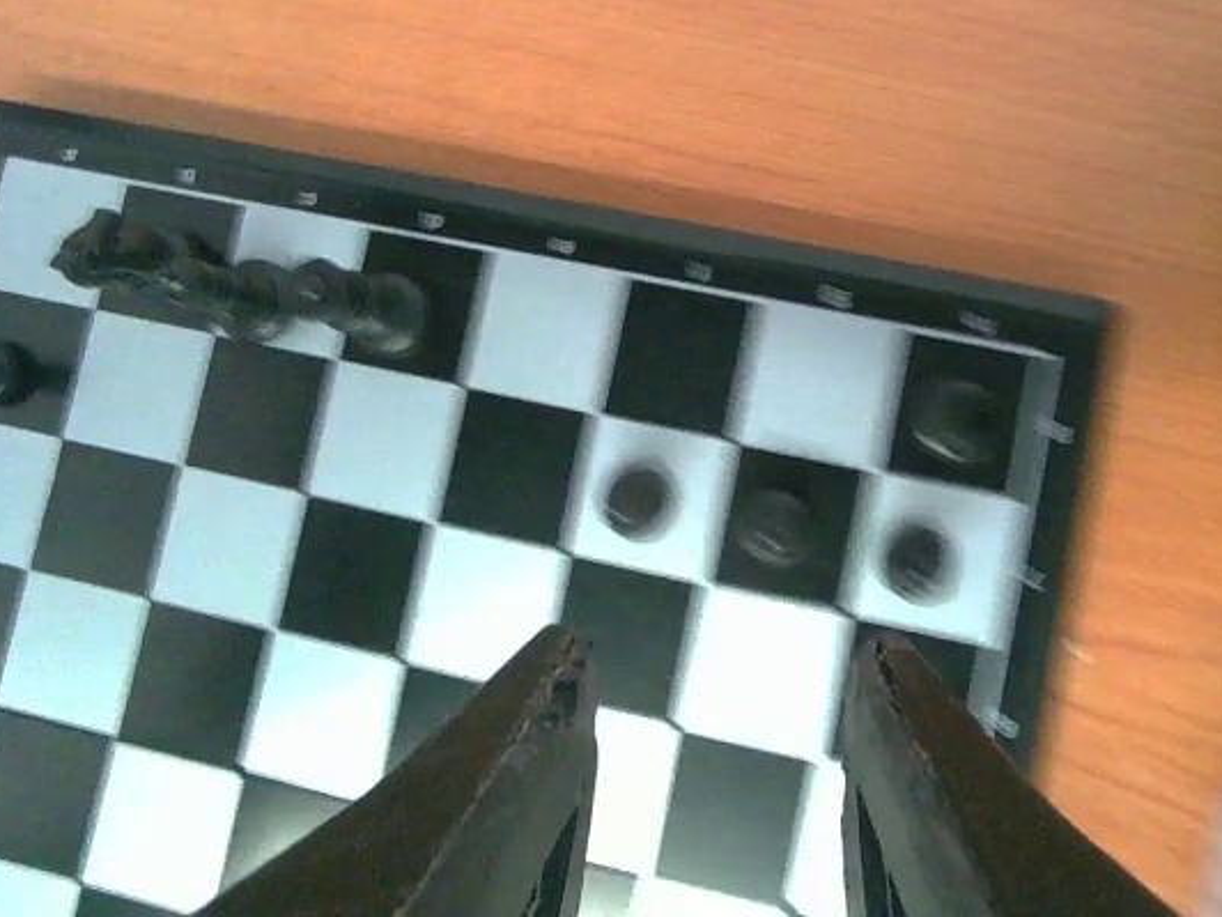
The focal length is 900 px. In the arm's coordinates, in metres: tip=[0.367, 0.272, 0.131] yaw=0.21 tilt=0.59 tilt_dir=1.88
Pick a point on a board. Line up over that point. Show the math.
Board: pixel (269, 555)
Spot straight below the gripper: (768, 561)
Offset right in the picture ≈ -0.114 m
Offset up in the picture ≈ 0.001 m
Picture right, in the arm's axes = (cos(yaw), sin(yaw)) = (cos(0.21), sin(0.21)) = (0.978, 0.208)
Picture up, in the arm's axes = (-sin(yaw), cos(yaw)) = (-0.208, 0.978)
Move = offset right * picture right + offset up * picture up = -0.114 * (0.978, 0.208) + 0.001 * (-0.208, 0.978) = (-0.112, -0.023) m
Goal = tip + move = (0.367, 0.272) + (-0.112, -0.023) = (0.255, 0.249) m
Length of the move = sqrt((-0.112)^2 + (-0.023)^2) = 0.114 m
Lined up to begin with (within 0.02 m)? 0.114 >= 0.02, so no
